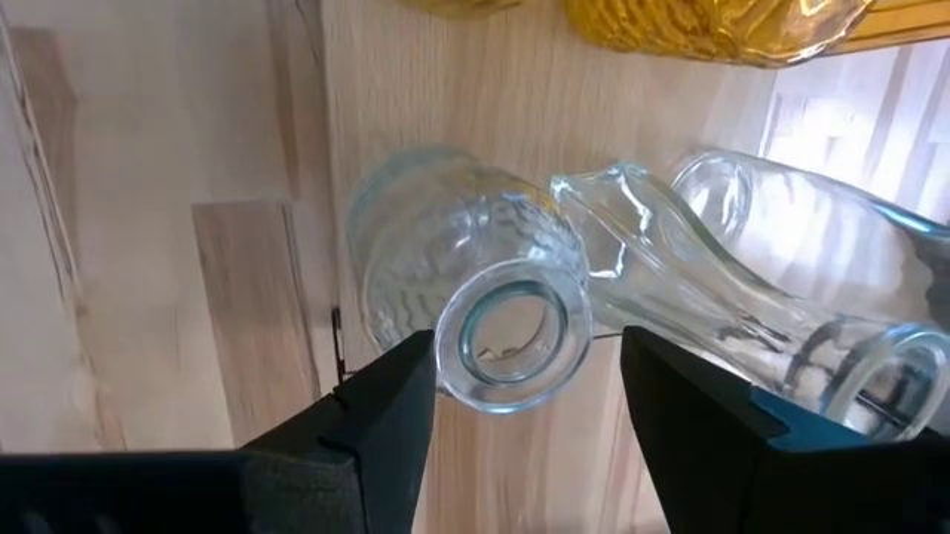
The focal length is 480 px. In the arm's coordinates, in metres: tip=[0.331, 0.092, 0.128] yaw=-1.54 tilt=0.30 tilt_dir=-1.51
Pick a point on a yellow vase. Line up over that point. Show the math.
Yellow vase: pixel (753, 31)
Going straight down, the gripper lands at: (529, 348)
Error right in the image ≈ 0.060 m
Error up in the image ≈ 0.068 m
Image right, in the arm's axes = (cos(yaw), sin(yaw)) = (cos(-1.54), sin(-1.54)) = (0.031, -1.000)
Image up, in the arm's axes = (-sin(yaw), cos(yaw)) = (1.000, 0.031)
Move = error right × image right + error up × image up = 0.060 × (0.031, -1.000) + 0.068 × (1.000, 0.031) = (0.070, -0.058) m
New position = tip + move = (0.331, 0.092) + (0.070, -0.058) = (0.401, 0.034) m
Distance to move = √(0.070² + (-0.058)²) = 0.091 m
Lined up already (within 0.02 m)? 0.091 ≥ 0.02, so no
